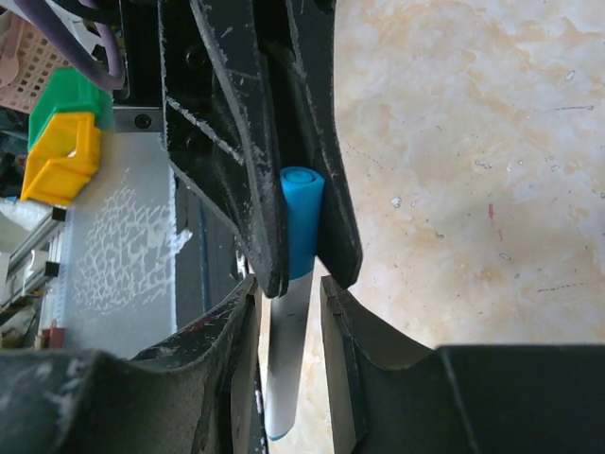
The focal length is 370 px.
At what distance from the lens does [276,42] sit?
0.343ft

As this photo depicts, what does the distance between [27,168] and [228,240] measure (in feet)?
1.949

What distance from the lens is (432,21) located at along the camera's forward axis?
29.3 cm

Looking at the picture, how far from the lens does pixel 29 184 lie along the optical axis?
720 millimetres

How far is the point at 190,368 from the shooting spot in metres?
0.051

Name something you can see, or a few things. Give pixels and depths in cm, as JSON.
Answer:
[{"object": "white barrel", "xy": [283, 370], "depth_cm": 13.2}]

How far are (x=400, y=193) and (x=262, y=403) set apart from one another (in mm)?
211

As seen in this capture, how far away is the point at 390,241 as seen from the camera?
0.275m

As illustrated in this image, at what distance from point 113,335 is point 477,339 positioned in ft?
1.547

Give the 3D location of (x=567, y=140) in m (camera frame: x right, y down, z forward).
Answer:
(0.155, -0.052, 0.214)

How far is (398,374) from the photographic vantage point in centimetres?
4.3

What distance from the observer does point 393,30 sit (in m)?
0.317

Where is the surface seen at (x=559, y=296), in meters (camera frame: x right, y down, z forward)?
(0.140, 0.036, 0.200)

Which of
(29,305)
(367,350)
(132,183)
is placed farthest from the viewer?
(29,305)

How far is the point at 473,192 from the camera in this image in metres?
0.243

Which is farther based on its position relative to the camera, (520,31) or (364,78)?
(364,78)

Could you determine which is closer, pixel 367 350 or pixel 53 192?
pixel 367 350

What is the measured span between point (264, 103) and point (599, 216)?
7.85 inches
